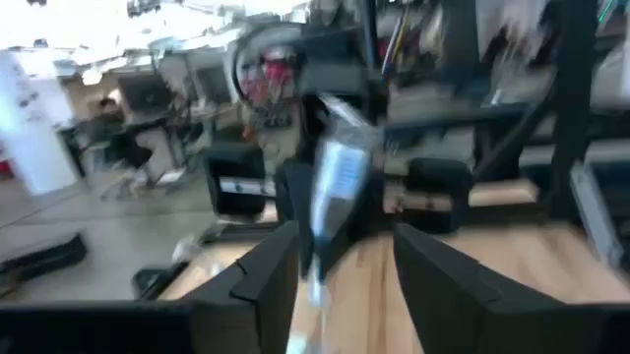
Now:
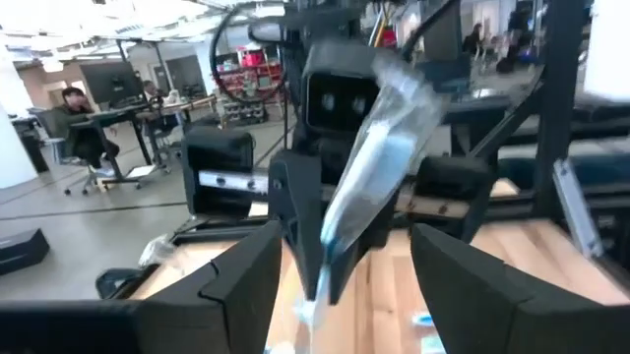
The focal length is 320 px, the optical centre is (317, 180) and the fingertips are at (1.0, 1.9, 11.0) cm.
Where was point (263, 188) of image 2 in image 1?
[273, 192]
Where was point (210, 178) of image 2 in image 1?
[229, 185]
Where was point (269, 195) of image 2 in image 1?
[277, 198]
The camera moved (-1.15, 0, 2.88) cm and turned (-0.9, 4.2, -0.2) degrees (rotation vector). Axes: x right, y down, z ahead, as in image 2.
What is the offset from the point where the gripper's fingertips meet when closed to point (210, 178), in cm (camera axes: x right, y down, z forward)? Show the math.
Same point in image 1: (229, 185)
Lens distortion: small
Corrected for the turn = (229, 185) rotated by (0.9, -4.2, 0.2) degrees = (203, 180)
Disparity in x = 203 - 210 = -7 px, too small to triangulate
Estimated depth ≈ 20.4 cm
Right of the camera = (x - centre x) * depth / focal length = (210 - 317) * 20.4 / 320 = -6.8 cm
Down from the camera = (y - centre y) * depth / focal length = (178 - 180) * 20.4 / 320 = -0.1 cm
From the fingertips = (right, down, depth) - fingertips = (-6.8, -0.1, 20.4) - (1.0, 1.9, 11.0) = (-7.8, -2.0, 9.4) cm
Is that point where the fingertips would close? no
